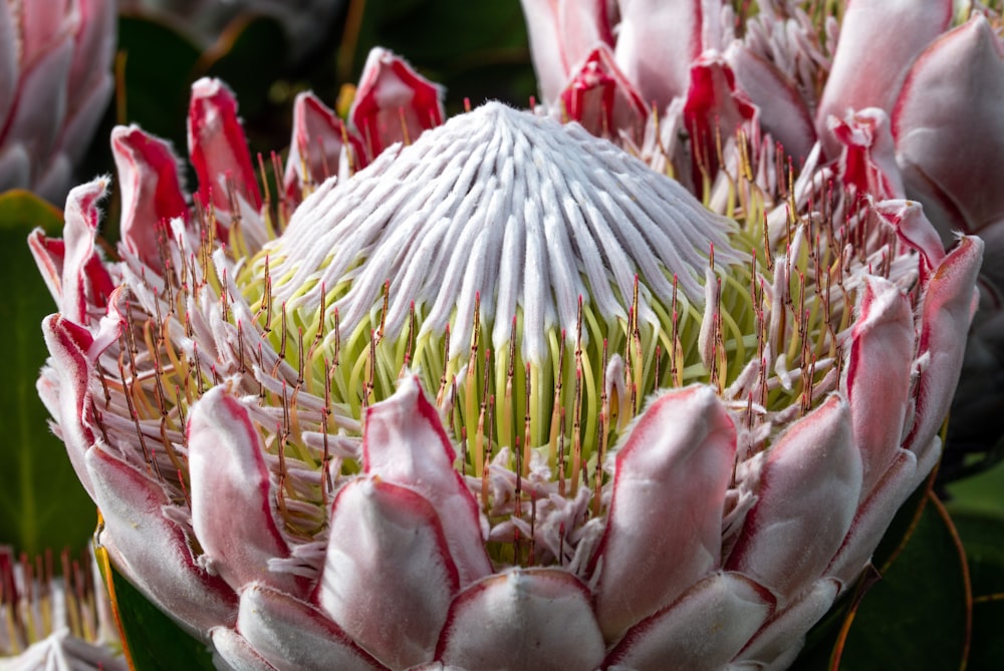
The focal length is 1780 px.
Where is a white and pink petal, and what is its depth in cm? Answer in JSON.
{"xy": [665, 507], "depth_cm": 24.6}
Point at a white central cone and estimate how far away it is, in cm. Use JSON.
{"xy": [496, 235], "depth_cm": 28.1}
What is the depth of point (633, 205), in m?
0.290
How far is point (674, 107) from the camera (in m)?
0.338
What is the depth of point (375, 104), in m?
0.348
